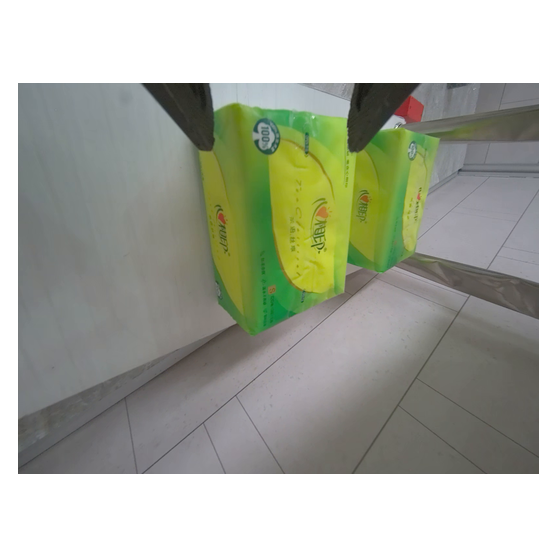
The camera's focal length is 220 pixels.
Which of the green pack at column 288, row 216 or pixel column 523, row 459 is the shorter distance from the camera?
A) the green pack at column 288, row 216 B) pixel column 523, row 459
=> A) the green pack at column 288, row 216
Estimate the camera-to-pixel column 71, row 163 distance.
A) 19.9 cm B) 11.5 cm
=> B) 11.5 cm
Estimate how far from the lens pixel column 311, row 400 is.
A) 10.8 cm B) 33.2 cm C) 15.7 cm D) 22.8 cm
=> D) 22.8 cm
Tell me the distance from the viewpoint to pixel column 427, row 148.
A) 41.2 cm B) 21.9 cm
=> B) 21.9 cm
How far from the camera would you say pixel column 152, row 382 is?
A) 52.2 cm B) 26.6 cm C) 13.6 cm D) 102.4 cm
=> B) 26.6 cm
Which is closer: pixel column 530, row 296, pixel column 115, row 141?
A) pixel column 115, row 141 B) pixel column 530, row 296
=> A) pixel column 115, row 141
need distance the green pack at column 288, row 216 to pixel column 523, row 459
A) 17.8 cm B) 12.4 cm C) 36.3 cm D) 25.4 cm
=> D) 25.4 cm
